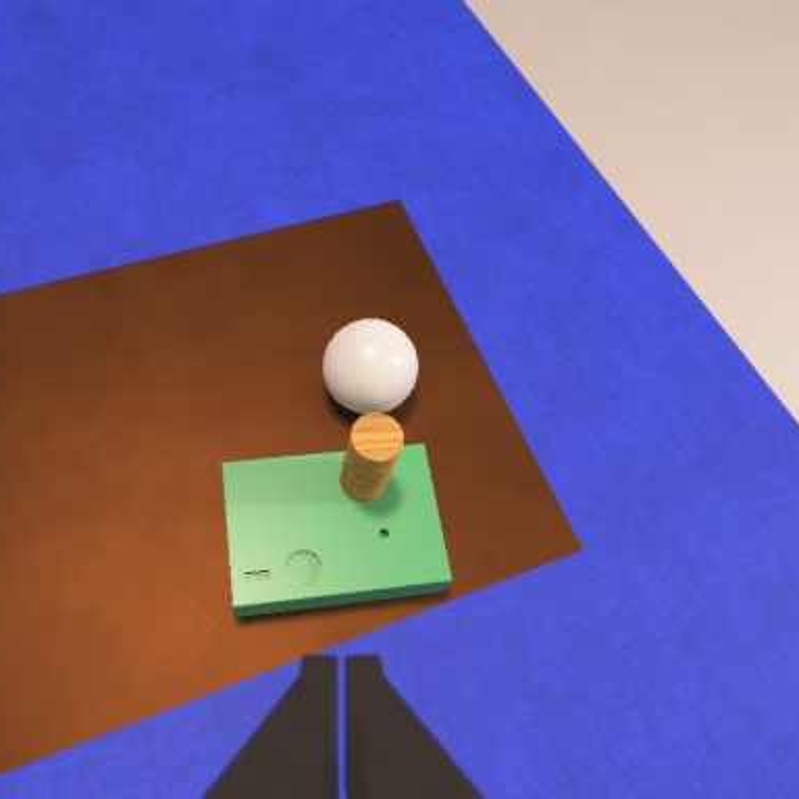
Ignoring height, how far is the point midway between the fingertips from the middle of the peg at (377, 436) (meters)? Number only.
0.142
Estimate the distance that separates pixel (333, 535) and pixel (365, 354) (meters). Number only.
0.102
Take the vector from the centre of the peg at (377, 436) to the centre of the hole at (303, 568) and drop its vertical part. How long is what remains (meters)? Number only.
0.059
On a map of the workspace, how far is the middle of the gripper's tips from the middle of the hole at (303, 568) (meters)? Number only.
0.087
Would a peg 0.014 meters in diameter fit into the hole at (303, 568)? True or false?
True.
